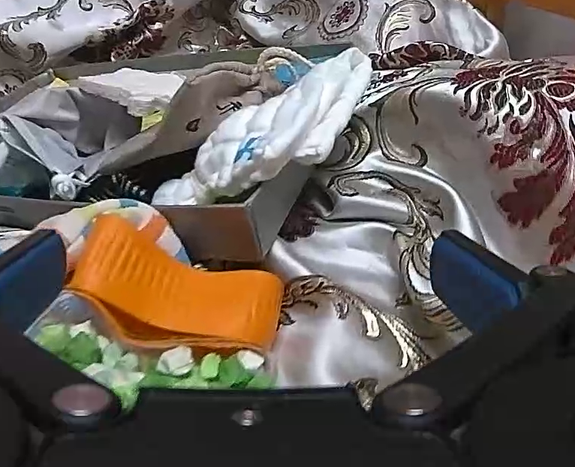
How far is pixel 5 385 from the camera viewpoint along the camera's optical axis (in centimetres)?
6.4

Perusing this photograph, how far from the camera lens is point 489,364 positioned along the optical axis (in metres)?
0.071

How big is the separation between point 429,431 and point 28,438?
0.044m

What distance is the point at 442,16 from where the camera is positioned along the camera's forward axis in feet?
1.385

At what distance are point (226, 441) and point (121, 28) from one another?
0.588m

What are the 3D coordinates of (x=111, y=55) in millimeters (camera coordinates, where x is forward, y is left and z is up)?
(575, 196, 193)

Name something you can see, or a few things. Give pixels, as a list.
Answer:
- orange-lidded jar (173, 296)

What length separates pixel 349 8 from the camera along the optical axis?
480 millimetres

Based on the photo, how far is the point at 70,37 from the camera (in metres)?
0.532

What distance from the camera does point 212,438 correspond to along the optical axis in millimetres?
58

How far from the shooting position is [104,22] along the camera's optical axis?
0.556 metres

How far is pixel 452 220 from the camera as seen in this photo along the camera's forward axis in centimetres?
24.2

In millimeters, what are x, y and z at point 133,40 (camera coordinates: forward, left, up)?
(582, 172, 212)

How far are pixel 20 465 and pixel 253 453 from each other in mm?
24
